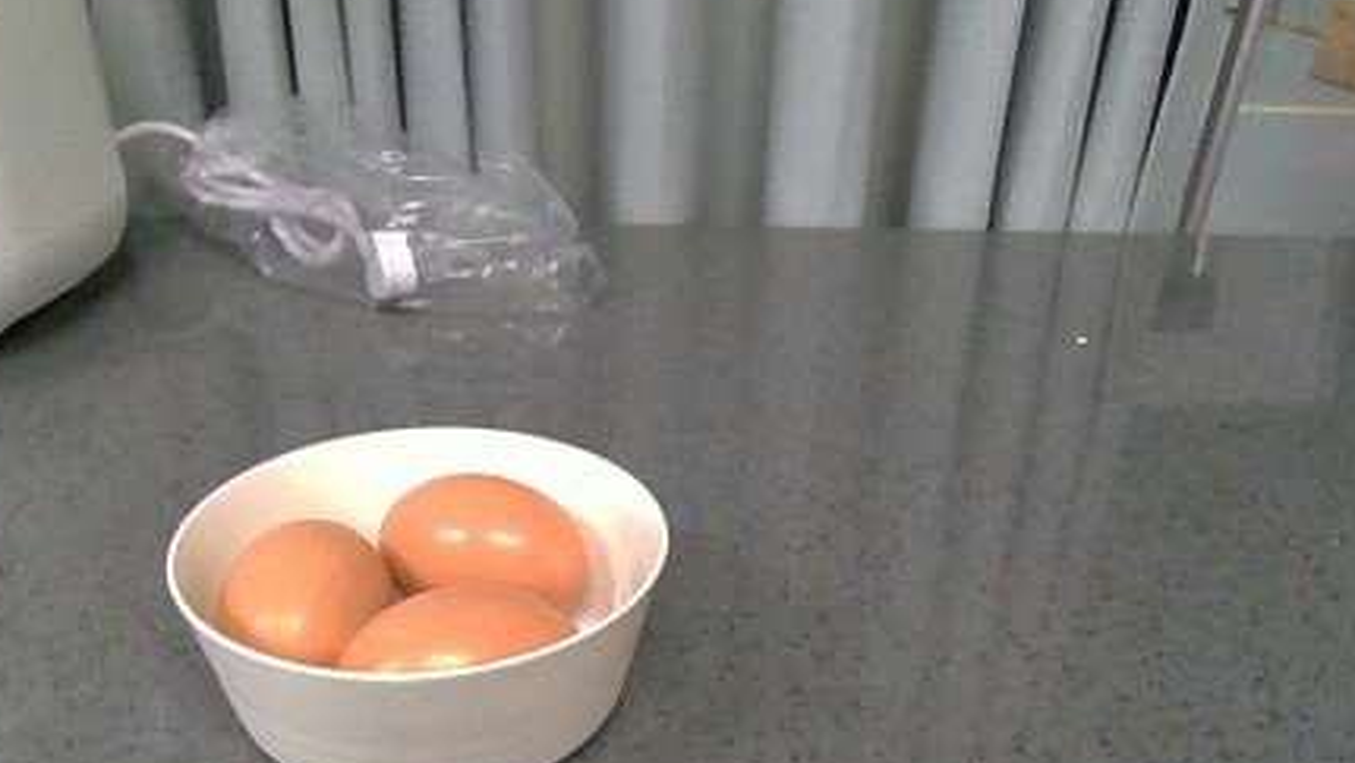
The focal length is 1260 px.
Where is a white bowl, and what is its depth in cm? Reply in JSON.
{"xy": [436, 736], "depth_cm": 27.0}
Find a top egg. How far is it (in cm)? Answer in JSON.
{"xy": [471, 524], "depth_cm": 32.9}
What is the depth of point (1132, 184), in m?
0.704
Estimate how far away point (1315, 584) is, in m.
0.381
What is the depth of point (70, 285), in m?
0.561
